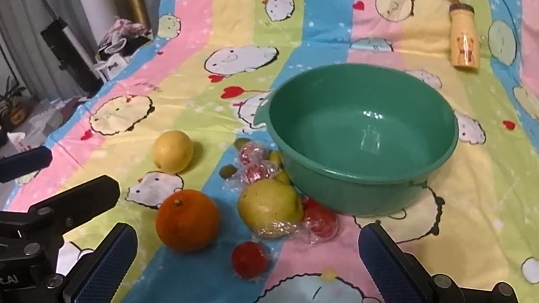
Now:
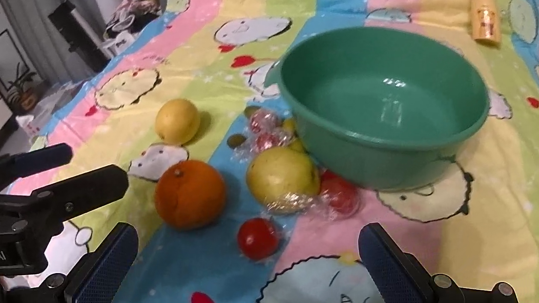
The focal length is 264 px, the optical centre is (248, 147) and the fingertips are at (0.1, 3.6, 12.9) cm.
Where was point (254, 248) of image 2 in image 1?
[246, 268]
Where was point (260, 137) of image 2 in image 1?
[249, 168]
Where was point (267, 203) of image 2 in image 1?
[257, 229]
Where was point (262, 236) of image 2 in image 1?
[253, 257]
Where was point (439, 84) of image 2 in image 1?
[413, 116]
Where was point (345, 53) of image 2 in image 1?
[328, 88]
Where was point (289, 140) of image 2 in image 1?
[276, 172]
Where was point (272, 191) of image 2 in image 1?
[261, 218]
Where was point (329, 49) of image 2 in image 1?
[313, 85]
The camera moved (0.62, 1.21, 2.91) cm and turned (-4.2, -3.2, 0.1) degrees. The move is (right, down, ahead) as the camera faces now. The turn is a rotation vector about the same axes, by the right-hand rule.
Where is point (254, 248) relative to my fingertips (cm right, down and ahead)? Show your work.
Match in image 1: (246, 268)
Lens distortion: small
Without the rotation = (246, 268) rotated by (4.2, 3.2, -0.1) degrees = (261, 245)
Shift in x = 261 - 254 = 7 px, too small to triangulate
Depth ≈ 18.5 cm
Right of the camera ≈ 0.5 cm
Down from the camera ≈ 7.4 cm
From the fingertips = (right, down, depth) - fingertips = (0.5, 7.4, 18.5) - (0.1, 3.6, 12.9) = (0.4, 3.8, 5.6) cm
If I closed now, would that point be between the fingertips? no
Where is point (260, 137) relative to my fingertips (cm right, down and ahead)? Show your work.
Match in image 1: (249, 168)
Lens distortion: small
Without the rotation = (249, 168) rotated by (4.2, 3.2, -0.1) degrees = (264, 149)
Shift in y = 149 - 137 = 12 px
Pixels from centre = 149 - 147 = 2 px
Depth = (focal length × move down - pixels from centre × move ahead) / shift = (264 × 1.21 - 2 × 2.91) / 12 = (319.44 - 5.82) / 12 = 313.62 / 12 = 26.1 cm
Right of the camera = (x - centre x) × depth / focal length = (260 - 248) × 26.1 / 264 = 1.2 cm
Down from the camera = (y - centre y) × depth / focal length = (137 - 147) × 26.1 / 264 = -1.0 cm
From the fingertips = (right, down, depth) - fingertips = (1.2, -1.0, 26.1) - (0.1, 3.6, 12.9) = (1.1, -4.6, 13.2) cm
If I closed now, would that point be between the fingertips? no
